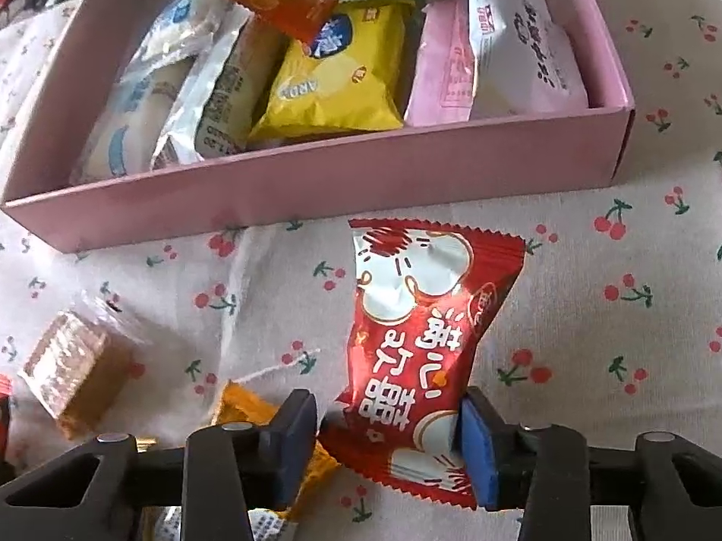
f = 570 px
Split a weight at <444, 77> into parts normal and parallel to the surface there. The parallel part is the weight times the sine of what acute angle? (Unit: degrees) 2
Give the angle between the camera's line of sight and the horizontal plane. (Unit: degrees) 61
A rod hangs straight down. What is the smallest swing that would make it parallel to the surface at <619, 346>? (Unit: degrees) 90
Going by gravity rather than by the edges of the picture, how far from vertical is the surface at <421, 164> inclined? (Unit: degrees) 0
